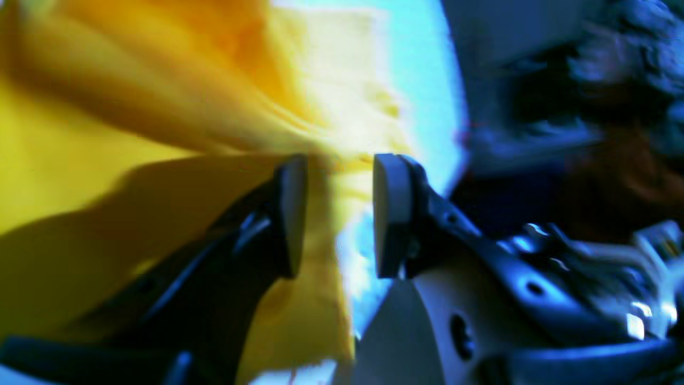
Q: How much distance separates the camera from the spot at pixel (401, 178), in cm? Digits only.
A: 9.0
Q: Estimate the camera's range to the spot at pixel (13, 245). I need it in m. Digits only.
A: 0.104
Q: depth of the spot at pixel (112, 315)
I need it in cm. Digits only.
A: 5.1
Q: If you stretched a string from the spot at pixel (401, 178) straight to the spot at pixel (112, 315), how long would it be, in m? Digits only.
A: 0.075
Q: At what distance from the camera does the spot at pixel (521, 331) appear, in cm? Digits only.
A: 5.4
